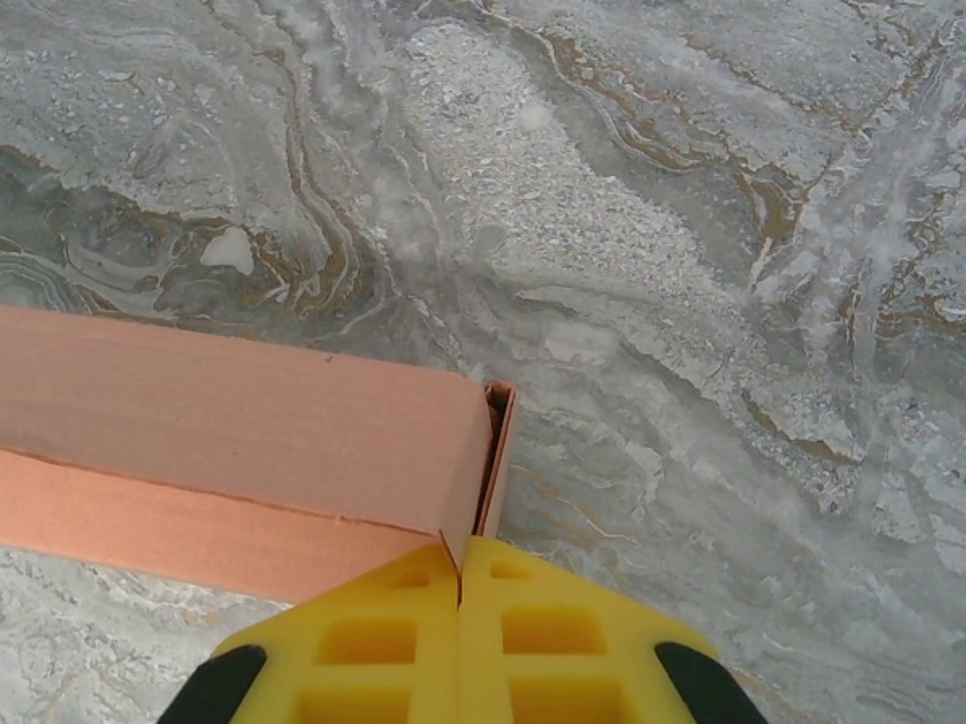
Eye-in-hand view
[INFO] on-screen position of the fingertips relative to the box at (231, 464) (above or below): below
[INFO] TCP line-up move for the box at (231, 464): left: 3.3 centimeters and up: 1.6 centimeters
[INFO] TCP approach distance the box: 0.6 centimeters
